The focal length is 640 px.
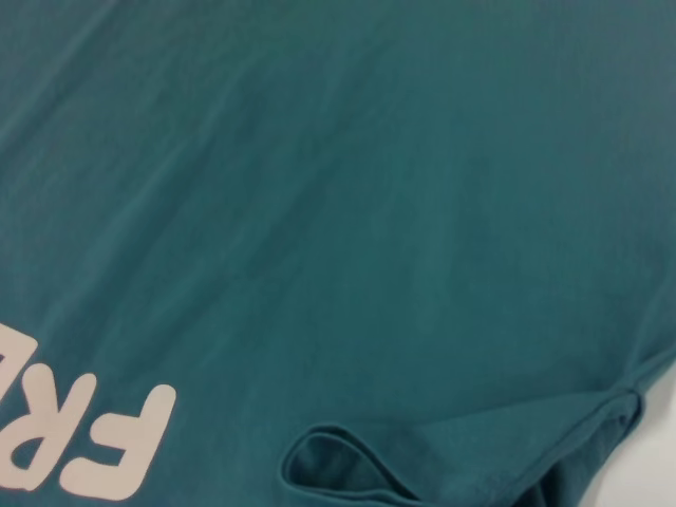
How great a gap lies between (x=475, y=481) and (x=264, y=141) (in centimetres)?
20.0

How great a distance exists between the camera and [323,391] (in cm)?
24.7

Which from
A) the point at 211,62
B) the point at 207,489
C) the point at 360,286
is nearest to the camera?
the point at 207,489

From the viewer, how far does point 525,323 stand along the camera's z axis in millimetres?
251

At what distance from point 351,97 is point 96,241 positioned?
15.0 cm

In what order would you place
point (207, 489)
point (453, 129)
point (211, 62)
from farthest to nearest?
point (211, 62)
point (453, 129)
point (207, 489)

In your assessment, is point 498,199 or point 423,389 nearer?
point 423,389

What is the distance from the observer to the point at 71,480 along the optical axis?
9.53 inches

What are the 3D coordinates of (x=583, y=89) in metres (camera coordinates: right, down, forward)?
(0.120, -0.084, 0.323)

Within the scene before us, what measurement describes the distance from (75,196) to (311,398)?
173 mm

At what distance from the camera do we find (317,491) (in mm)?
223

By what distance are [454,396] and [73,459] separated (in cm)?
14.7

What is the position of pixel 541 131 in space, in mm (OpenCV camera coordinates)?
(95, -61, 311)

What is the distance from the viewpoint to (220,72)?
1.222ft

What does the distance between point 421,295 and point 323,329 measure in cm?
4.3

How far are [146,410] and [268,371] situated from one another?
0.05 meters

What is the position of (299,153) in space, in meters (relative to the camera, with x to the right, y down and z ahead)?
(-0.023, -0.052, 0.325)

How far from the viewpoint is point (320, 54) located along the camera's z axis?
369 millimetres

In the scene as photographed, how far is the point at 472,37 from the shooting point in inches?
14.11

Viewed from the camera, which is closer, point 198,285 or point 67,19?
point 198,285

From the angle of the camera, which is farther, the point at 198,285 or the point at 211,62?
the point at 211,62

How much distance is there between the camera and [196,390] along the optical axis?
0.838 ft

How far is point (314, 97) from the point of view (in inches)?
13.72
